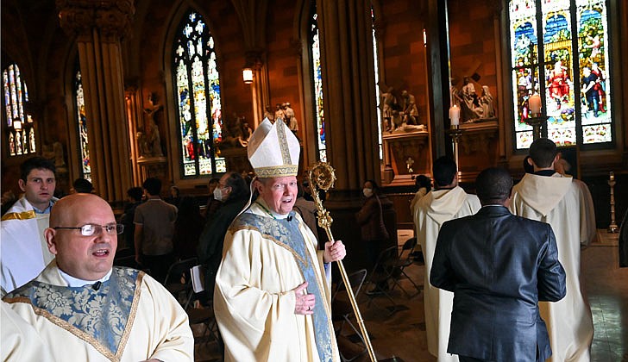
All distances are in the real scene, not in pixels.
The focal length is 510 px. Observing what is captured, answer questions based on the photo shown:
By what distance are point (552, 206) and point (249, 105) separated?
1311 cm

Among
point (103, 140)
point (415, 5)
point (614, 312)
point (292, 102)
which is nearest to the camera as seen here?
point (614, 312)

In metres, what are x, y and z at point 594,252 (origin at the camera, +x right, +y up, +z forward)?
(4.51, -1.14, 8.21)

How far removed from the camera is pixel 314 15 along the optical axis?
15.0 meters

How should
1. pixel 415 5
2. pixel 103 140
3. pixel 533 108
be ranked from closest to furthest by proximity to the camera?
pixel 533 108
pixel 103 140
pixel 415 5

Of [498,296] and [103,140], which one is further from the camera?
[103,140]

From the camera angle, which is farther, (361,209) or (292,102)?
(292,102)

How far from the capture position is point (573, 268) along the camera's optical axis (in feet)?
12.8

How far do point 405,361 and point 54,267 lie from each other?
320 centimetres

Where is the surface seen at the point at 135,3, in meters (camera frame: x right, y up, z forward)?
(-6.23, 6.20, 17.88)

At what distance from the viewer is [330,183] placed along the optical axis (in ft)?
8.55

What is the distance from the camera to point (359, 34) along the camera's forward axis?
8.05 metres

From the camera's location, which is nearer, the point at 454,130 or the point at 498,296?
the point at 498,296

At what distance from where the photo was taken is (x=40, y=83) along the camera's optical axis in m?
20.5

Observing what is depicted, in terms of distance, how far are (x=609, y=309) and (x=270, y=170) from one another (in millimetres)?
4319

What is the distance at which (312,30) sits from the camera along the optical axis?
595 inches

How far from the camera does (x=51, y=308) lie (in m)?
1.72

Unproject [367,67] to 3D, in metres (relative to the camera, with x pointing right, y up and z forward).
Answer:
(0.85, 1.80, 8.09)

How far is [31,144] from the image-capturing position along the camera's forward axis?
71.3 ft

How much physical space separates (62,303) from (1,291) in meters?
0.99

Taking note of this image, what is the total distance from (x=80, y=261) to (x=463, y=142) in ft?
37.7

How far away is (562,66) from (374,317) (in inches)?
358

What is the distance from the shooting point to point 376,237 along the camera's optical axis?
6797 millimetres
